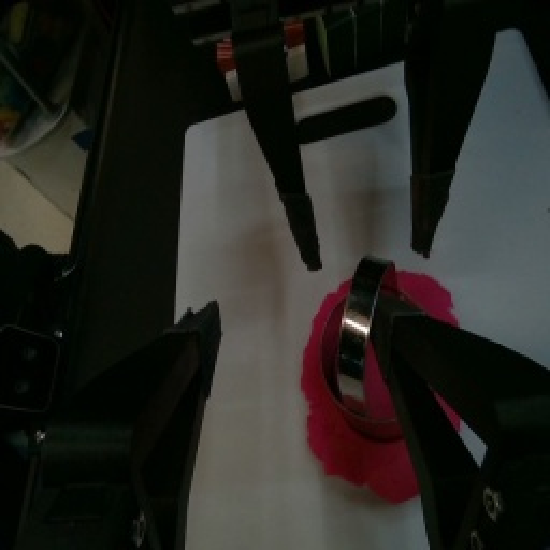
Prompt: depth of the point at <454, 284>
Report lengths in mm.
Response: In this image, the depth of the point at <454, 284> is roughly 193 mm.

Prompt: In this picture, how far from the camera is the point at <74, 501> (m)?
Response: From the lens, the point at <74, 501> is about 0.069 m away.

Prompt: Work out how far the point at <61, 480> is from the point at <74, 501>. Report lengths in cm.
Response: A string stretched from the point at <61, 480> to the point at <74, 501> would measure 0.5 cm.

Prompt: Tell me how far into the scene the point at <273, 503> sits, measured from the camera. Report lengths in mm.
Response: The point at <273, 503> lies at roughly 176 mm from the camera.

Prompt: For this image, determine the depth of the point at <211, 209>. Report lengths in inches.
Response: From where the picture was taken, the point at <211, 209> is about 10.0 in away.

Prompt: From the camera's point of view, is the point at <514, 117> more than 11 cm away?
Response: yes

